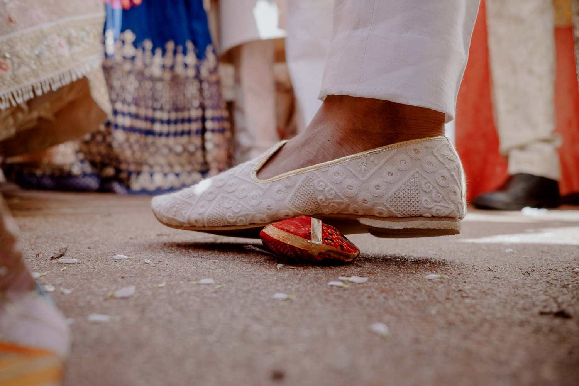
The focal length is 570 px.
How do the black leather dress shoe at column 521, row 193 and the white embroidered shoe at column 332, row 194 compare, which is closer to the camera? -> The white embroidered shoe is closer.
How long is the red embroidered pouch physically? I need it in cm. -> 9.2 centimetres, roughly.
Tell me the distance between the camera and the red embroidered pouch. I need it in cm. -> Approximately 51.1 centimetres.
Length of the white embroidered shoe at column 332, row 194 (longest side)? I need it in cm. -> I'd guess 30.1 centimetres.
